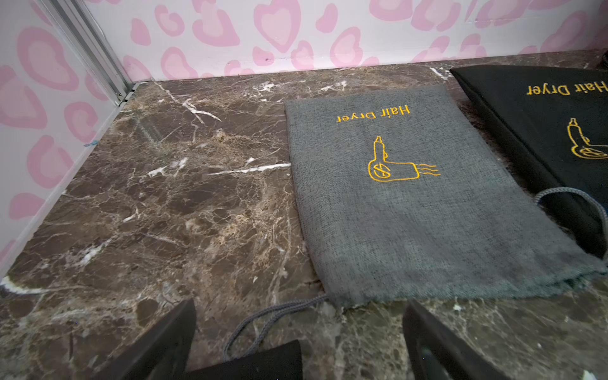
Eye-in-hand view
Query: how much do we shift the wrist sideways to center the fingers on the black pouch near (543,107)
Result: 0.280 m right
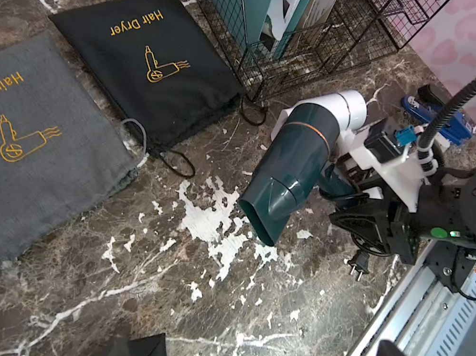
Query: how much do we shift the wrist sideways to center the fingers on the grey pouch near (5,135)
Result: 0.308 m left
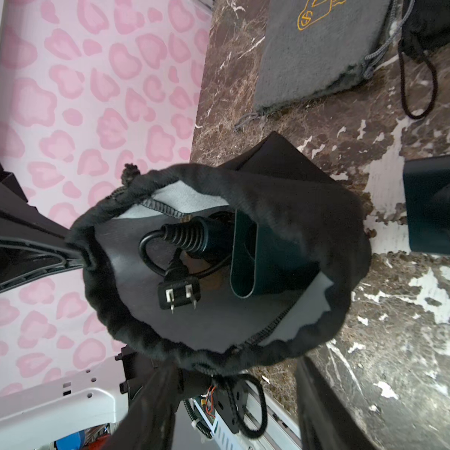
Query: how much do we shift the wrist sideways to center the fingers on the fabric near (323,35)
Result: 0.111 m right
